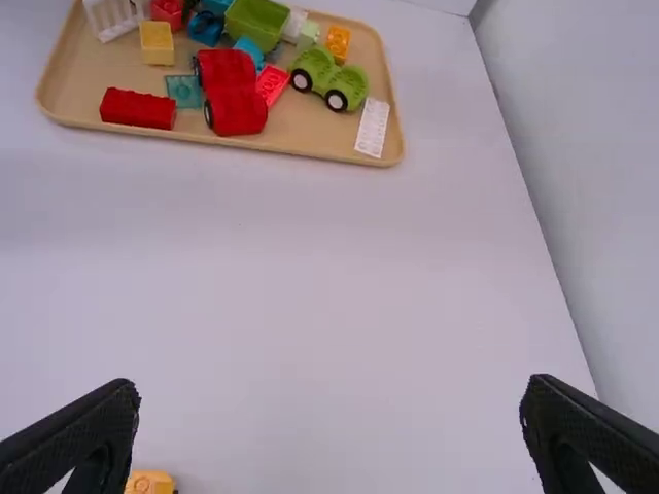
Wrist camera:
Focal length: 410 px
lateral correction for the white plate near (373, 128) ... Right
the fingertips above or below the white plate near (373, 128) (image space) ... Below
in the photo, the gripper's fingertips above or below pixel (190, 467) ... Above
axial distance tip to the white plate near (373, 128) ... 0.423 metres
